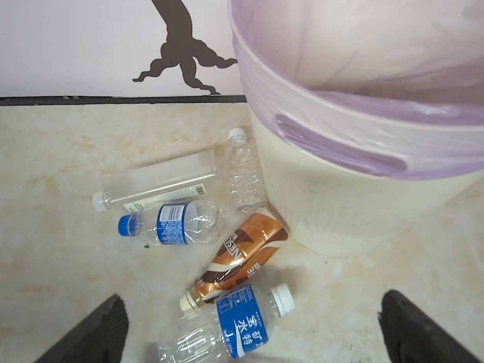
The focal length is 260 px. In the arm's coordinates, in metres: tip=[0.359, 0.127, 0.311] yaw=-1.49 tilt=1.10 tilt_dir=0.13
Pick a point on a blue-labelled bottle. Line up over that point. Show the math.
Blue-labelled bottle: at (233, 331)
Spot straight below the gripper: (274, 346)
Offset right in the picture ≈ -0.042 m
Offset up in the picture ≈ 0.011 m
Picture right, in the arm's axes = (cos(yaw), sin(yaw)) = (cos(-1.49), sin(-1.49)) = (0.081, -0.997)
Picture up, in the arm's axes = (-sin(yaw), cos(yaw)) = (0.997, 0.081)
Move = offset right · picture right + offset up · picture up = -0.042 · (0.081, -0.997) + 0.011 · (0.997, 0.081) = (0.008, 0.043) m
New position = tip + move = (0.359, 0.127) + (0.008, 0.043) = (0.367, 0.170) m
Length of the move = √(0.008² + 0.043²) = 0.044 m
Lined up to begin with (within 0.02 m)? 0.044 ≥ 0.02, so no
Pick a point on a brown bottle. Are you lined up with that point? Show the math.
Brown bottle: at (245, 250)
Spot straight below the gripper: (274, 346)
Offset right in the picture ≈ -0.030 m
Offset up in the picture ≈ 0.095 m
Picture right, in the arm's axes = (cos(yaw), sin(yaw)) = (cos(-1.49), sin(-1.49)) = (0.081, -0.997)
Picture up, in the arm's axes = (-sin(yaw), cos(yaw)) = (0.997, 0.081)
Move = offset right · picture right + offset up · picture up = -0.030 · (0.081, -0.997) + 0.095 · (0.997, 0.081) = (0.092, 0.038) m
New position = tip + move = (0.359, 0.127) + (0.092, 0.038) = (0.451, 0.165) m
Length of the move = √(0.092² + 0.038²) = 0.100 m
Lined up (within 0.02 m)? 0.100 ≥ 0.02, so no
